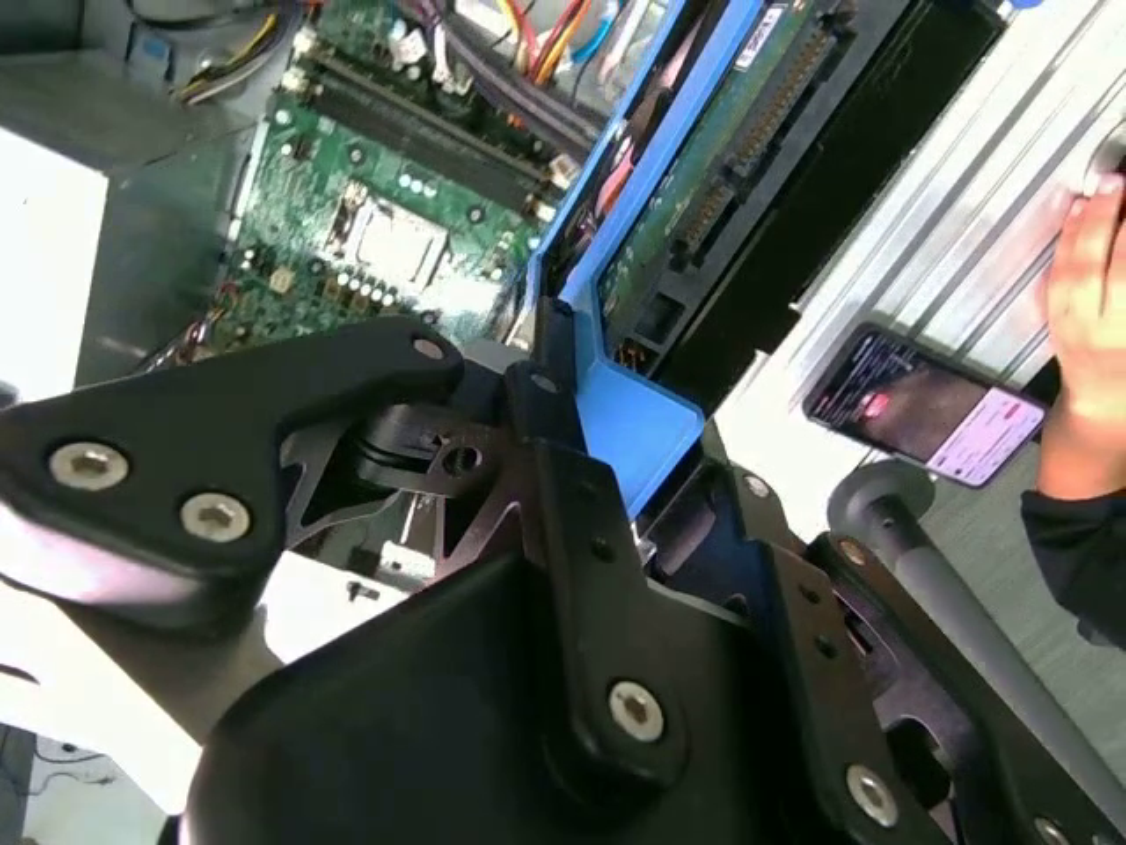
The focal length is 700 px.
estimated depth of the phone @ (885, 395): 477 millimeters
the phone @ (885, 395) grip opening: 75 millimeters
